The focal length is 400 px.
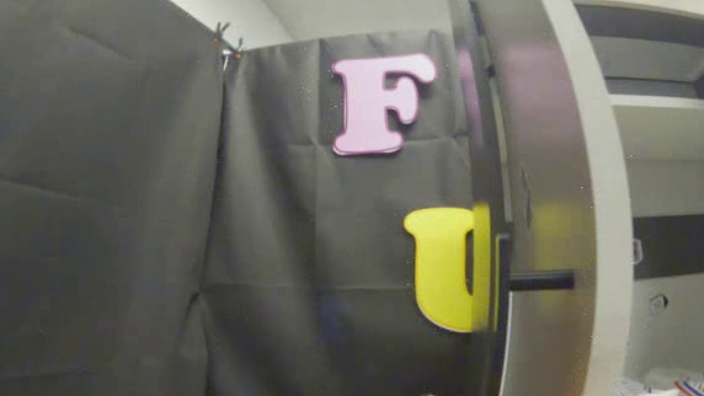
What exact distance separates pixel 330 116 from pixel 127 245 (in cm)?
65.8

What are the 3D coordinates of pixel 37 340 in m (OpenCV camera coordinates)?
(-0.563, 0.295, 0.502)

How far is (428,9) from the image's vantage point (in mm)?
2527

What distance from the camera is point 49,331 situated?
20.93 inches

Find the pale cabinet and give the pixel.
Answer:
(689, 134)

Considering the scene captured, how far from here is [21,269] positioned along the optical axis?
1.653 feet

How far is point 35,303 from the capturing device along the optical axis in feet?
1.69

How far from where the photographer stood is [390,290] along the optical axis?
0.92 metres

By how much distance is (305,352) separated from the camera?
35.66 inches

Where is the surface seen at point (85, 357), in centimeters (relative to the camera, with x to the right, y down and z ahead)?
(-52.0, 36.2, 59.0)

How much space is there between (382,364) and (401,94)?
0.81 meters

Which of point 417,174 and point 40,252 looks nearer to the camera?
point 40,252

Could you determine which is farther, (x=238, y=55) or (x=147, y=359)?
(x=238, y=55)

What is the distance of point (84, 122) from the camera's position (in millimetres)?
666

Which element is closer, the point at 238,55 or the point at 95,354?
the point at 95,354

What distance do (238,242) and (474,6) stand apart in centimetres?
83.5

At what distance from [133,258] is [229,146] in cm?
47.5

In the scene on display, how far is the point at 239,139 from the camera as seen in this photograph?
108.5cm
